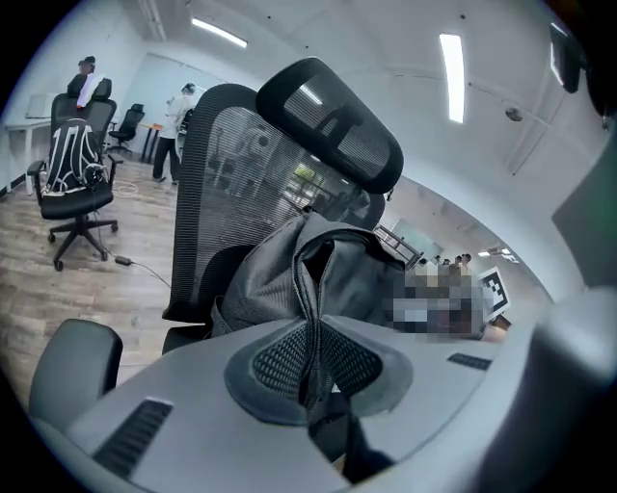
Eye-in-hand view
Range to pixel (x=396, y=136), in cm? Depth: 252.4cm.
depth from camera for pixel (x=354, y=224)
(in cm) It's 41.4cm away.
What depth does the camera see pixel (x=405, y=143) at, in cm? Roughly 243.3cm.
